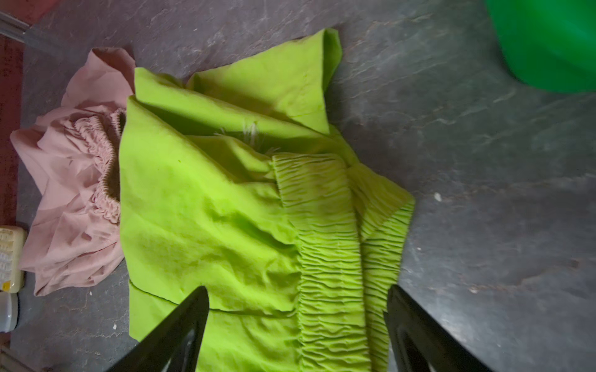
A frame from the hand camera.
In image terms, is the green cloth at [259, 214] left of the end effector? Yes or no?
Yes.
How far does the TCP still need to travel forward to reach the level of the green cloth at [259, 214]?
In the gripper's forward direction, the gap from the tips to the green cloth at [259, 214] measures 70 millimeters.
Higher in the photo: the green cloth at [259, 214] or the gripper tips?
In the photo, the green cloth at [259, 214] appears higher than the gripper tips.
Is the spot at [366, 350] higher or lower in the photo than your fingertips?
In the photo, the spot at [366, 350] appears lower than the fingertips.
